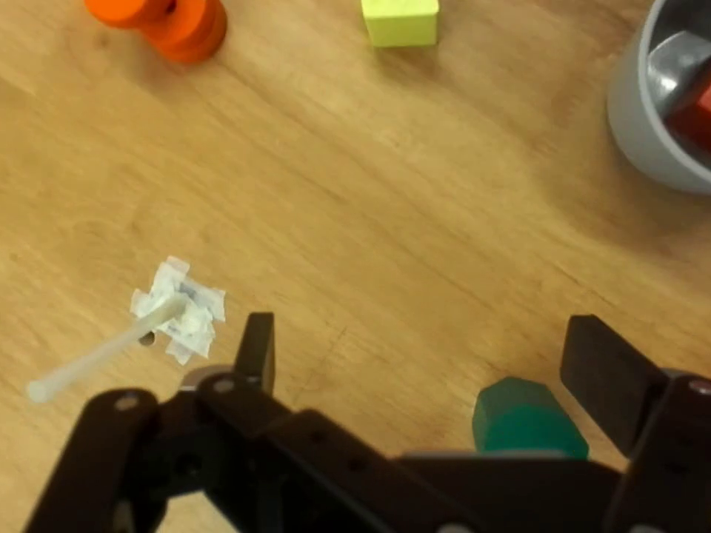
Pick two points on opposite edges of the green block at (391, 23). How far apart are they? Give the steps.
Real span: about 2.8 cm
Edge pixels: (366, 23), (437, 23)
Span in the image = 437 - 366 = 71 px
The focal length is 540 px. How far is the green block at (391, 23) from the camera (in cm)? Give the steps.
Depth = focal length * real span / span in the image = 540 * 2.8 / 71 = 21.3 cm
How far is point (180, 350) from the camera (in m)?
0.272
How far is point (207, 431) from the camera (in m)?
0.112
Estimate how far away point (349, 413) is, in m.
0.256
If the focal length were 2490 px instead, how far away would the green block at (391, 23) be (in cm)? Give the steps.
Depth = focal length * real span / span in the image = 2490 * 2.8 / 71 = 98.2 cm
